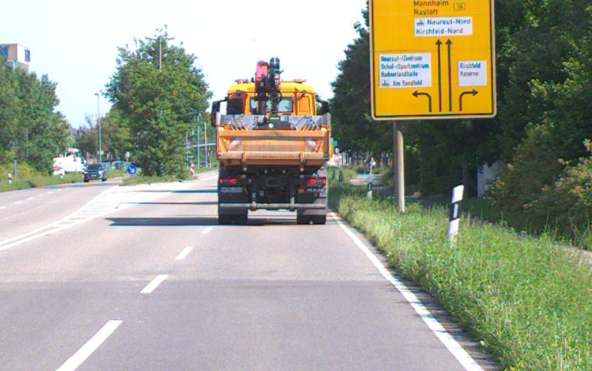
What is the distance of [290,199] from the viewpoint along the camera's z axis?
53.5m

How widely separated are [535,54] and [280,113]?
18.5m

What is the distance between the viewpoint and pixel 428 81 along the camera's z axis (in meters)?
61.0

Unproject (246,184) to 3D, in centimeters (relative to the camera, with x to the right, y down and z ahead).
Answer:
(-108, -2, 5239)

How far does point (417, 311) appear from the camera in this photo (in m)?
23.7

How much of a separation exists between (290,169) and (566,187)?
6.54 meters

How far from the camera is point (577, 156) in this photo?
51.6 m

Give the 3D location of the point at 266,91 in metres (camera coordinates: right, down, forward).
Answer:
(-0.73, -2.27, 57.22)

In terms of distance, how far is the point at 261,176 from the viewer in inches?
2066

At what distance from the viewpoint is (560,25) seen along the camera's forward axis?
73665mm

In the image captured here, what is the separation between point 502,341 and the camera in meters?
19.1

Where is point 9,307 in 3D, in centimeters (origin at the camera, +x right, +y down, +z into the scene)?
(-291, 123, 2397)

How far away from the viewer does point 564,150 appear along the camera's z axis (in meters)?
59.1

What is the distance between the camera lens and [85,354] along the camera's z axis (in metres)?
18.5
